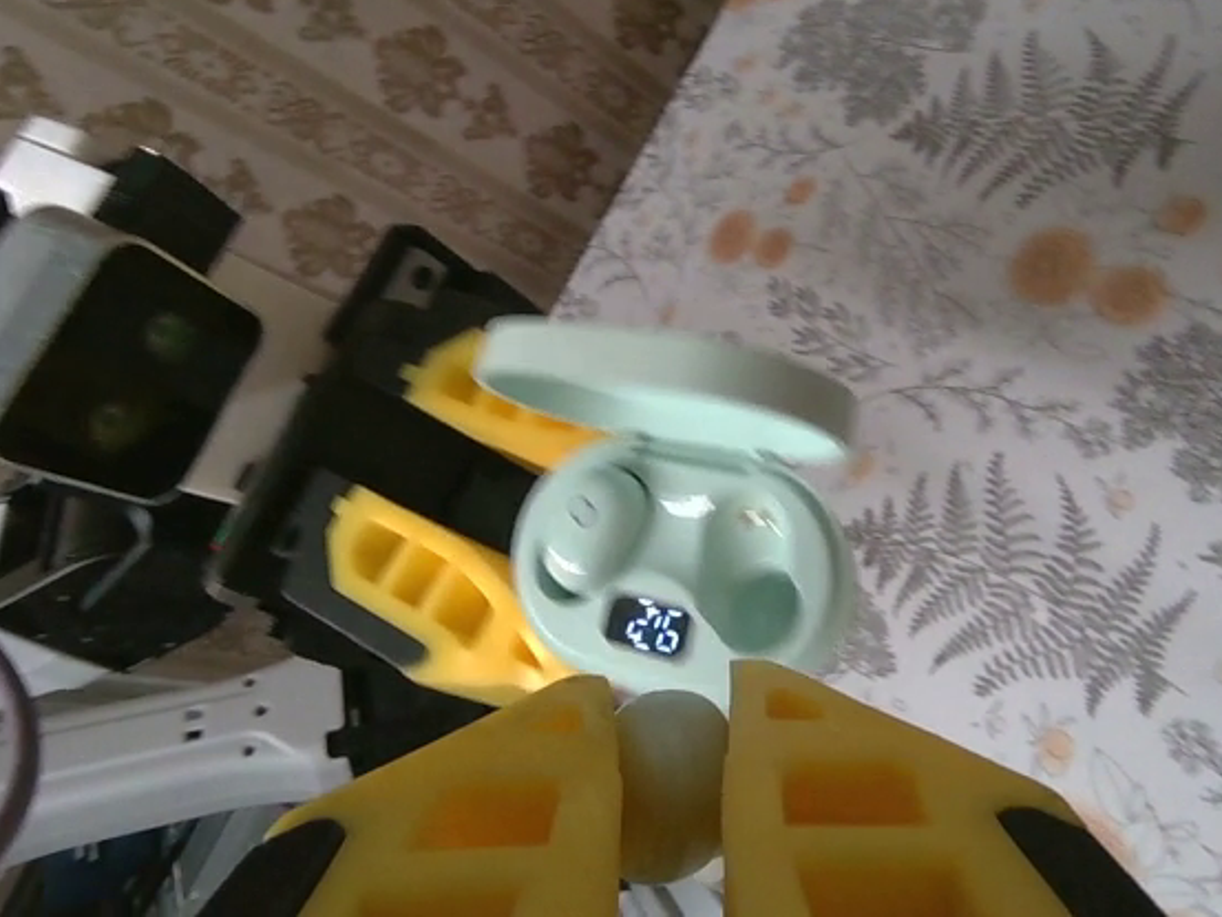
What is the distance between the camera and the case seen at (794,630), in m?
The camera is 0.130 m from the case seen at (794,630).

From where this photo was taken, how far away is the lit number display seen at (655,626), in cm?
Around 13.7 cm.

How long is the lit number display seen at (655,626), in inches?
Around 0.5 in, longest side.

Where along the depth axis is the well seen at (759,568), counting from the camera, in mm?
Its depth is about 135 mm.

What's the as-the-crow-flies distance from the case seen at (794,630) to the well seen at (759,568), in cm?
roughly 1.1 cm

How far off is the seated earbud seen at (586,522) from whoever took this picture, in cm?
Somewhere near 14.4 cm.

